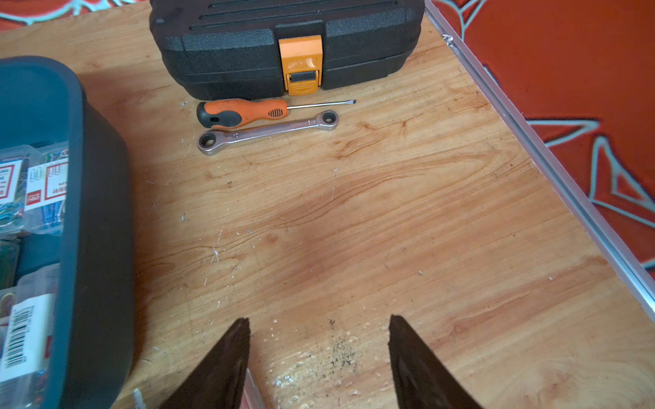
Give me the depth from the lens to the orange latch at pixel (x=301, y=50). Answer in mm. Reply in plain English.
The estimated depth of the orange latch at pixel (x=301, y=50) from the camera is 197 mm.
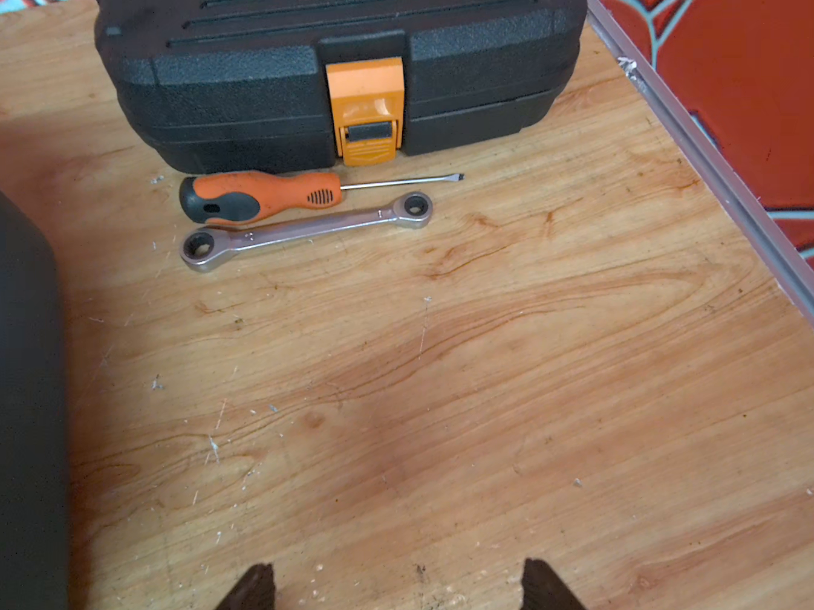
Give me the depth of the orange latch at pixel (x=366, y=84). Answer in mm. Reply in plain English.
The estimated depth of the orange latch at pixel (x=366, y=84) from the camera is 196 mm.
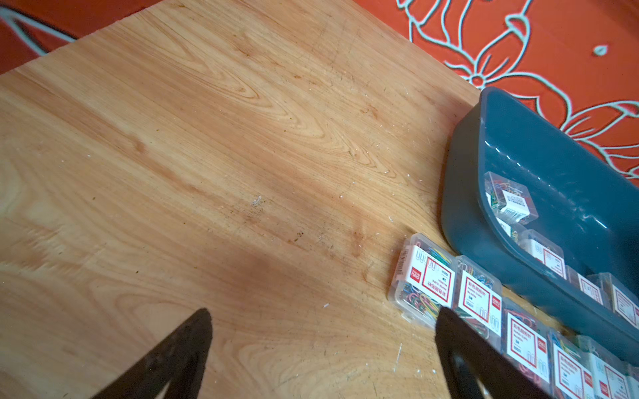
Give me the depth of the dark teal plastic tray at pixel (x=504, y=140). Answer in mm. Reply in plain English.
The estimated depth of the dark teal plastic tray at pixel (x=504, y=140) from the camera is 354 mm.
